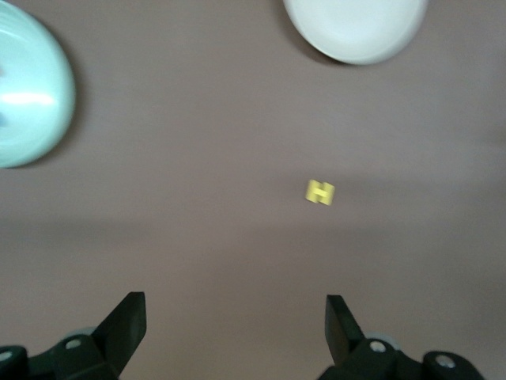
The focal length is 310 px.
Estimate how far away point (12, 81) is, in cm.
38.2
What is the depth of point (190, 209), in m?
0.448
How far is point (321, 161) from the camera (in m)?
0.465
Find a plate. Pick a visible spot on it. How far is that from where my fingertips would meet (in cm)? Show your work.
Where the fingertips would meet: at (236, 309), depth ≈ 16.4 cm
Plate: at (37, 90), depth ≈ 38.7 cm
Forward = object depth − fingertip depth = 38.7 − 16.4 = 22.3 cm
Right of the fingertips ≈ -26.7 cm
Down from the fingertips ≈ -19.3 cm
Straight-line distance = √(forward² + right² + down²) = √(22.3² + (-26.7)² + (-19.3)²) = 39.8 cm
